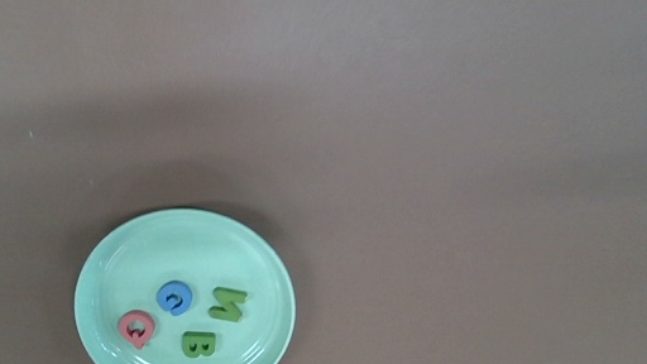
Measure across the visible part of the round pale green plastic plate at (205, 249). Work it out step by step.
Real size ≈ 19.7 cm
Opposite edges: (75, 307), (295, 307)
Size in pixels = 295 − 75 = 220 px
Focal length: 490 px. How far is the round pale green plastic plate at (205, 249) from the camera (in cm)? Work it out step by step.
Distance from the camera = focal length × real size ÷ size in pixels = 490 × 19.7 ÷ 220 = 43.9 cm
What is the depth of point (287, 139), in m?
0.427
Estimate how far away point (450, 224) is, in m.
0.456
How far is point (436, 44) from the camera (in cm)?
40.9
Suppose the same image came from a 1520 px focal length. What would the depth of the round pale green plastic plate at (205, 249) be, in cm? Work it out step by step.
Distance from the camera = focal length × real size ÷ size in pixels = 1520 × 19.7 ÷ 220 = 136.1 cm
